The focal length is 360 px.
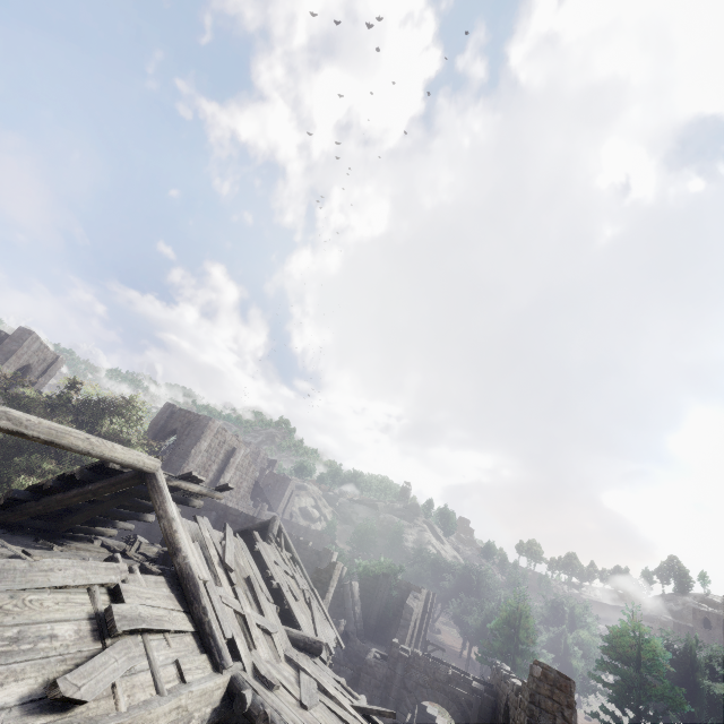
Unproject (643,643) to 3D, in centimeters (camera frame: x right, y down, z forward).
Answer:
(2250, 2250, 2897)

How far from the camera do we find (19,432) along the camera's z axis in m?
6.97

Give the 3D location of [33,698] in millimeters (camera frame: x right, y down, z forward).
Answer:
(-3904, 3998, 4301)

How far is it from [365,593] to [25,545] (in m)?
35.9

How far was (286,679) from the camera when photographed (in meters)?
8.56

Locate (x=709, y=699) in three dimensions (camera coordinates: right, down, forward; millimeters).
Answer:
(38468, 37342, 40031)

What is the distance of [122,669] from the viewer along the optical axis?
543 centimetres

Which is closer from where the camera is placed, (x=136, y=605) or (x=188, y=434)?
(x=136, y=605)

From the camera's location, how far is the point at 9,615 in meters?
4.67

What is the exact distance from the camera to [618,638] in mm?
29969

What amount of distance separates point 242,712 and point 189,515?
78.0 feet

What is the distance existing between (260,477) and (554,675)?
56.6 metres

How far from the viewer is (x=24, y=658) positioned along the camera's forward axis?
4.49m

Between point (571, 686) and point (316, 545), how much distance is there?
2029 inches

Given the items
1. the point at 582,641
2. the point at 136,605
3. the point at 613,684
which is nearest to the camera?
the point at 136,605

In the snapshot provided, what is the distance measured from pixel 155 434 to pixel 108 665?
3103cm

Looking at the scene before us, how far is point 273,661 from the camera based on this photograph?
29.8 feet

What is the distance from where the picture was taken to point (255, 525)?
696 inches

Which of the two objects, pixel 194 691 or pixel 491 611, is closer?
pixel 194 691

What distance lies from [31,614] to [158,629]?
2.34 metres

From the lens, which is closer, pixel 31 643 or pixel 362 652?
pixel 31 643

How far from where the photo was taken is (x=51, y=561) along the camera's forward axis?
5605 millimetres

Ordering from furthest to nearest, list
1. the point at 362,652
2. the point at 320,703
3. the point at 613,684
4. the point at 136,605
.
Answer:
1. the point at 613,684
2. the point at 362,652
3. the point at 320,703
4. the point at 136,605
